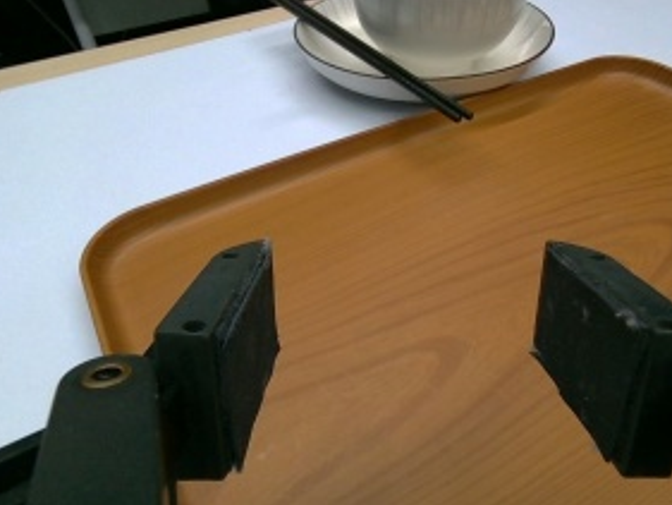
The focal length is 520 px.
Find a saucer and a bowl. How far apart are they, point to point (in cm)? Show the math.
Saucer: pixel (489, 70), depth ≈ 34.3 cm
Bowl: pixel (443, 27), depth ≈ 30.4 cm
Offset in the image plane ≈ 3.7 cm
Depth offset = 34.3 − 30.4 = 3.9 cm
Distance = √(offset in the image plane² + depth offset²) = √(3.7² + 3.9²) = 5.4 cm
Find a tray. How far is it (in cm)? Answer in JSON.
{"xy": [426, 465], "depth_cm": 16.7}
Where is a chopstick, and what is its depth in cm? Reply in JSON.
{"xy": [441, 99], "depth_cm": 27.9}
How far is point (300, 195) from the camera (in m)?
0.267
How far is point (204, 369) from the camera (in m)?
0.073
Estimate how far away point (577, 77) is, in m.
0.358
